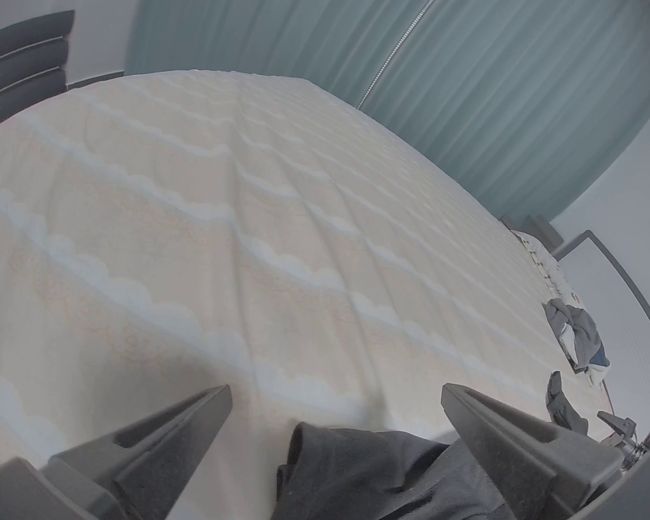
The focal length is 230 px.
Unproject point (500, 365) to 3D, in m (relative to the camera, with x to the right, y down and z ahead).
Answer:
(0.207, 0.120, 0.209)

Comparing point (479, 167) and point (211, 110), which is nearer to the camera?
point (211, 110)

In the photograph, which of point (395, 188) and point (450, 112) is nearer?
point (395, 188)

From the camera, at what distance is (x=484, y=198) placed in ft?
4.52

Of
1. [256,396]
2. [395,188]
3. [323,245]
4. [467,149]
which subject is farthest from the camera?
[467,149]

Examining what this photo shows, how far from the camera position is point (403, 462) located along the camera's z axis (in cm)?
8.4

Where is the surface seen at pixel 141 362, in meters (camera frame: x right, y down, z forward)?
(-0.080, 0.043, 0.077)

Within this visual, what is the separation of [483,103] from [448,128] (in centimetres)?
26.3

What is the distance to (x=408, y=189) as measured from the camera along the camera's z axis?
42.7 centimetres

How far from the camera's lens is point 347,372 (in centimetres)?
12.2

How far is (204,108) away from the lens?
0.26m

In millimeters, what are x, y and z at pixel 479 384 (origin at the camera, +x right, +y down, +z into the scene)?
(146, 115, 170)

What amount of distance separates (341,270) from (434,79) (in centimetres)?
140.1

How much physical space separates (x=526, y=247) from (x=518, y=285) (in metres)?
0.96

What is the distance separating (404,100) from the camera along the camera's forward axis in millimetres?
1094

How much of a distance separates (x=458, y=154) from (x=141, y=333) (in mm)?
1611

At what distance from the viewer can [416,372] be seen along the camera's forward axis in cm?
14.6

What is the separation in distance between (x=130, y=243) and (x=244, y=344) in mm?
89

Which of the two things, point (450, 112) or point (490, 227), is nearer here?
point (490, 227)

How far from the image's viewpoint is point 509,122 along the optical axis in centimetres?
101.5

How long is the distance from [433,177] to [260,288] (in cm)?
77.4

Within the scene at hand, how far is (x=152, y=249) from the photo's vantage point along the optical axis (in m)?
0.11

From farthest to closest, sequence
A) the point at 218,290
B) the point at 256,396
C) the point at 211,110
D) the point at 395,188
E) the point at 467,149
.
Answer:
1. the point at 467,149
2. the point at 395,188
3. the point at 211,110
4. the point at 218,290
5. the point at 256,396
